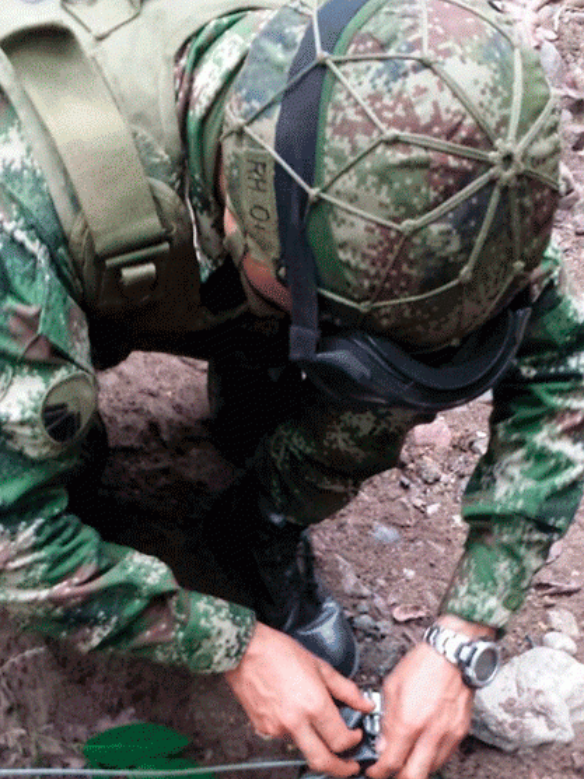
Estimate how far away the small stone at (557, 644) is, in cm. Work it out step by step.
Edges: (542, 636), (577, 647)
Actual size ≈ 8.4 cm
Size in pixels = √((577 - 542)² + (647 - 636)²) = 37 px
Focal length ≈ 1270 px
Depth = focal length × actual size / size in pixels = 1270 × 8.4 / 37 = 288.3 cm
